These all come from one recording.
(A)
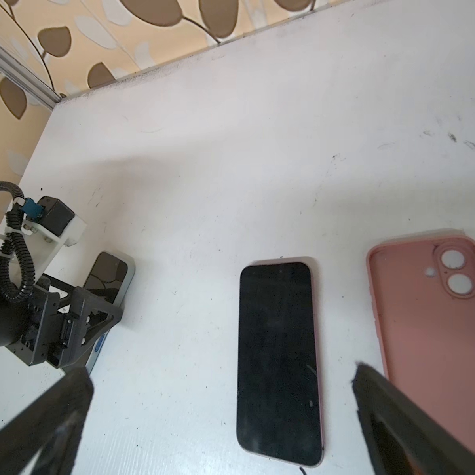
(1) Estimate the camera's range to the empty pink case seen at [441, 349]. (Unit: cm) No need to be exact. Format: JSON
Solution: {"result_cm": 19}
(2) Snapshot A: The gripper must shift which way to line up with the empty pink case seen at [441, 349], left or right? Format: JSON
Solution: {"result": "right"}
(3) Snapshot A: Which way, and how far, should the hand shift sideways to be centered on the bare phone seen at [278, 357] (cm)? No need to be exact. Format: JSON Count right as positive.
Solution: {"right_cm": 5}
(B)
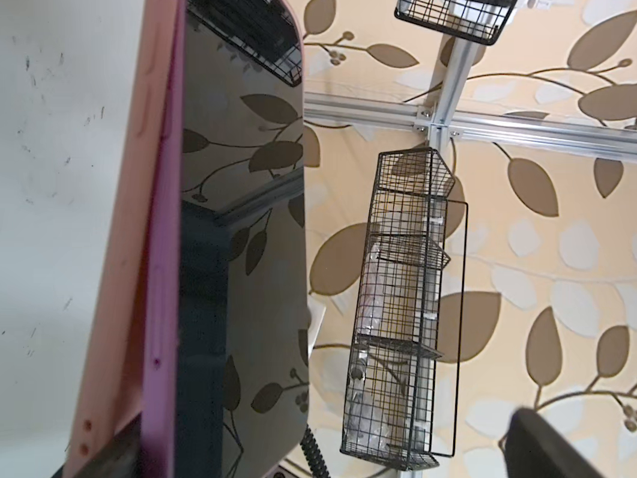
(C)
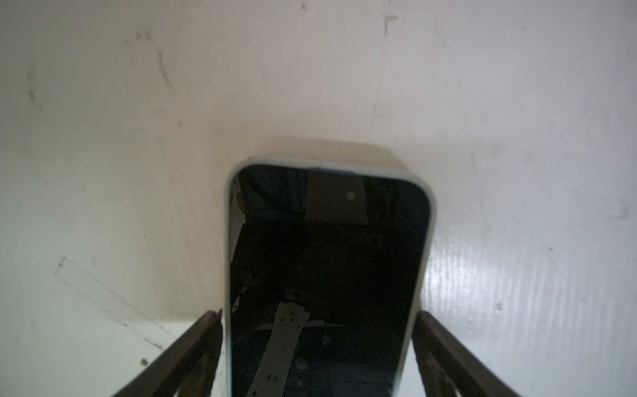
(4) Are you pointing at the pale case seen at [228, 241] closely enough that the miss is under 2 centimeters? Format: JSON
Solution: {"result": false}
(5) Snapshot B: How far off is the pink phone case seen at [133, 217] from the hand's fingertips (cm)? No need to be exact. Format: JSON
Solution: {"result_cm": 7}
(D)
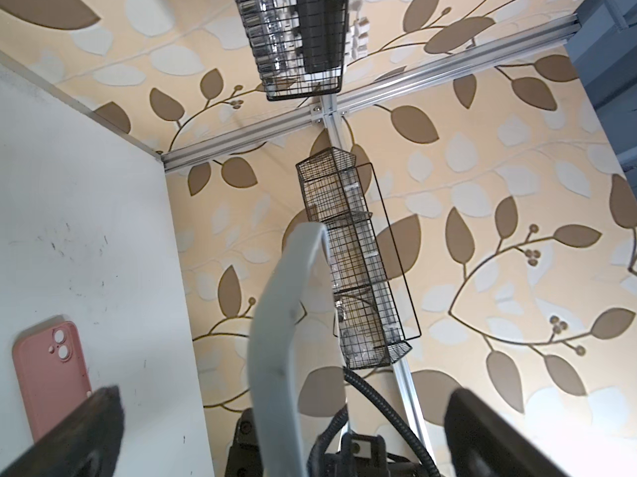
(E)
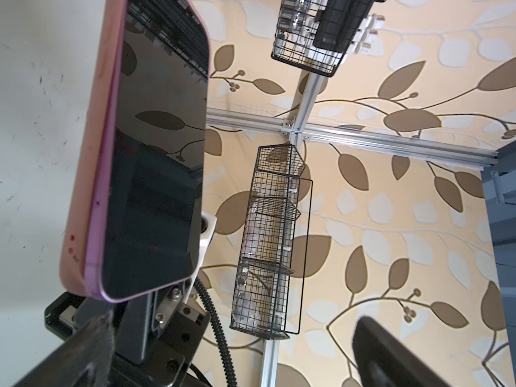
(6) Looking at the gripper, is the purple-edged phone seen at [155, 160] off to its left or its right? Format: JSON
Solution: {"result": "left"}
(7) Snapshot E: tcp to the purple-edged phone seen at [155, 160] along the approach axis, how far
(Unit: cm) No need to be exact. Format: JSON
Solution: {"result_cm": 5}
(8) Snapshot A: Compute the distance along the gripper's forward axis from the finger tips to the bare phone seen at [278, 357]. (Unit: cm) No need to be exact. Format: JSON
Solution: {"result_cm": 10}
